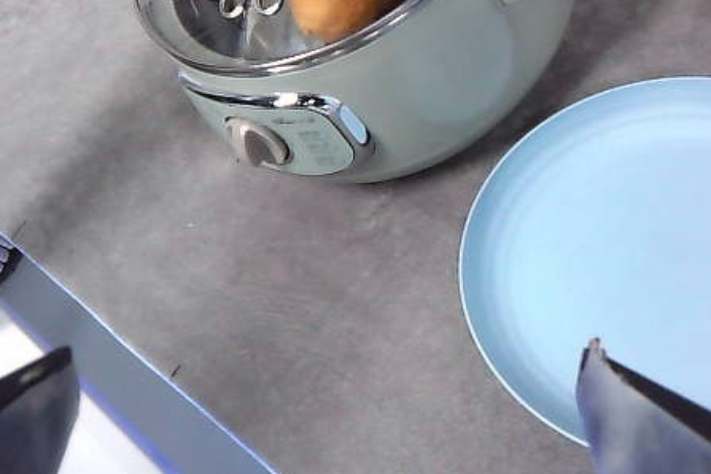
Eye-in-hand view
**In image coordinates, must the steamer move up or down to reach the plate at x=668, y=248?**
down

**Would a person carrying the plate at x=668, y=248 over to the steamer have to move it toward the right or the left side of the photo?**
left

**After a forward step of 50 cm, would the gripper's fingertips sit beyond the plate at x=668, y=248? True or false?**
True.

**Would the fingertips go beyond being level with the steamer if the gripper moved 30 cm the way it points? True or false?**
True.

